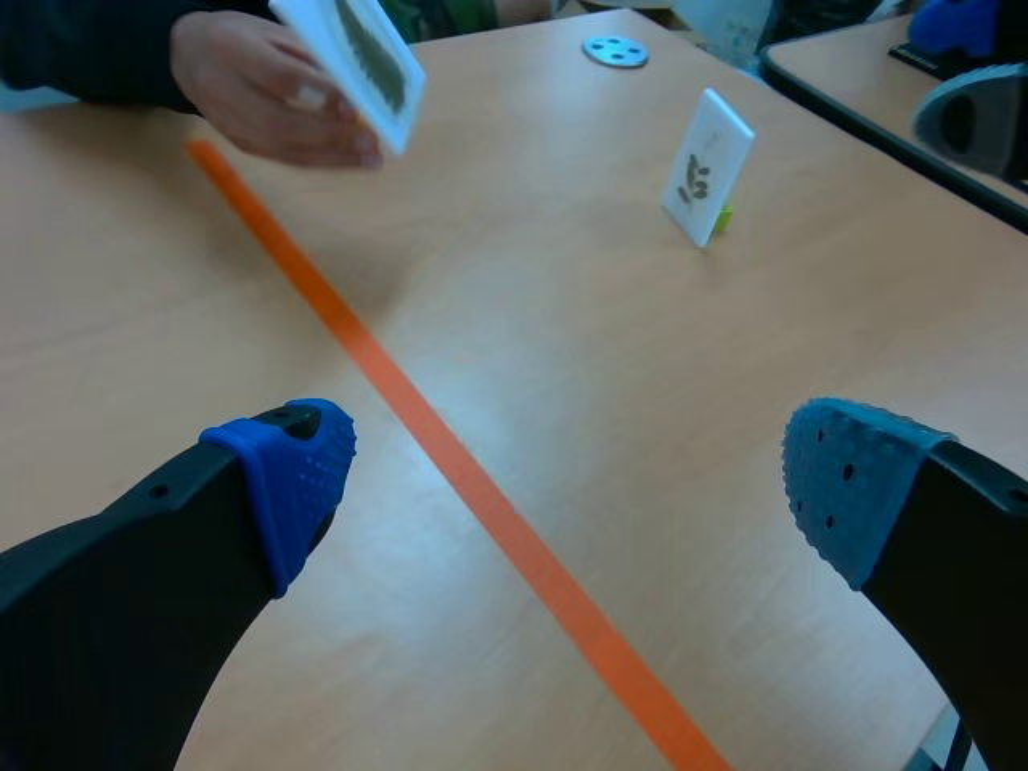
the depth at the white card at (718, 137)? Use inches.
Answer:
approx. 18.1 inches
How much length does the white card at (718, 137) have? Use inches.
Answer:
approx. 3.6 inches
